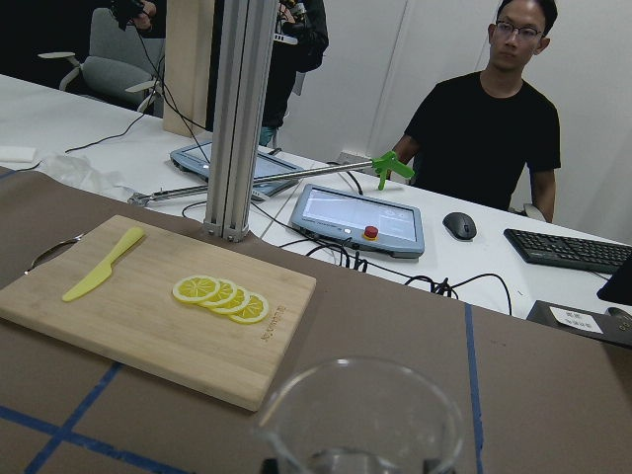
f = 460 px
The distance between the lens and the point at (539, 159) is 5 feet.
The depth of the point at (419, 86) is 8 feet.
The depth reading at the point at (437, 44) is 8 feet.
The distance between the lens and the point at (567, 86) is 7 feet.
